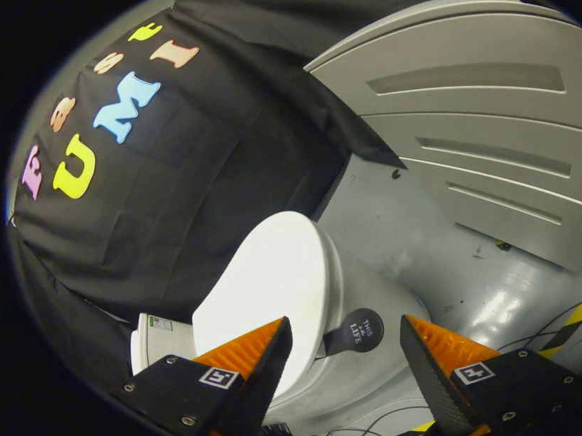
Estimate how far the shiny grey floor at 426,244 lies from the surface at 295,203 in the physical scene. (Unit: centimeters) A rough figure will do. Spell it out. sixty-nine centimetres
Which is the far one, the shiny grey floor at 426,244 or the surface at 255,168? the surface at 255,168
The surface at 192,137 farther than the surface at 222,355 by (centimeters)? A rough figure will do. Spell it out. eighty-two centimetres
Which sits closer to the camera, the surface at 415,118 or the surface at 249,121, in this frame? the surface at 415,118
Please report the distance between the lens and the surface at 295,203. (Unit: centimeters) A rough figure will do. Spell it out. one hundred twelve centimetres
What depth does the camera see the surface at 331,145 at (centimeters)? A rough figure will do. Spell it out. one hundred ten centimetres
